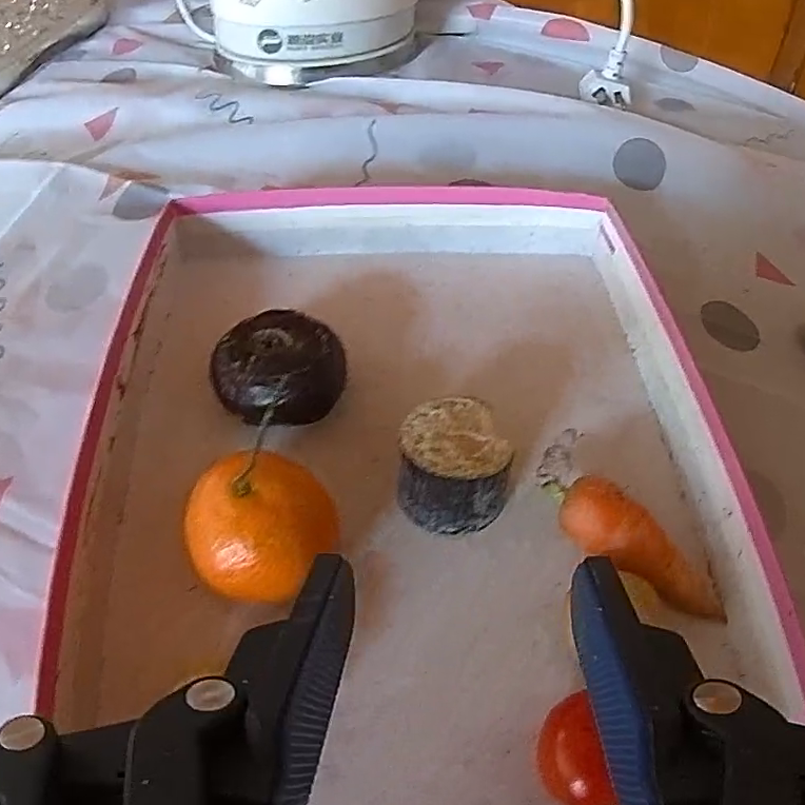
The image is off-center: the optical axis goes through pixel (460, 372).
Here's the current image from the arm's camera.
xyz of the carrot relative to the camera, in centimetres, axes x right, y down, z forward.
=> (4.0, 3.4, 17.7)
